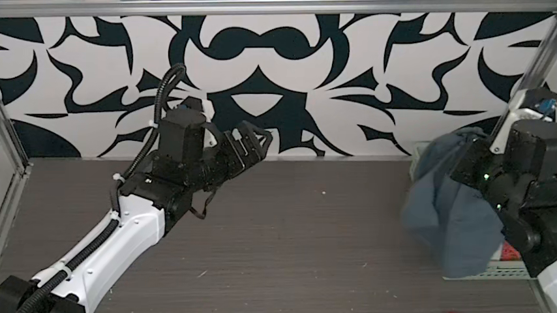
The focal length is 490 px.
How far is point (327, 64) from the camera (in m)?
1.084
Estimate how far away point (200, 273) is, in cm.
102.4
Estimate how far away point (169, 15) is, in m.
0.998
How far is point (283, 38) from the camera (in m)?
1.032
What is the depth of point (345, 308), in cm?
97.7
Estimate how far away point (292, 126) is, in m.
1.210
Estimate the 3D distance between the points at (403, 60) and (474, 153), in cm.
49.8
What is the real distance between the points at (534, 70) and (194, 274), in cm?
84.7
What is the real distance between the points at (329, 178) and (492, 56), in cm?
44.7
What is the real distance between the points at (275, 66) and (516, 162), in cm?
64.3
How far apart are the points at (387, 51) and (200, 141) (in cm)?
58.6
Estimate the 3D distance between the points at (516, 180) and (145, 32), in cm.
75.9
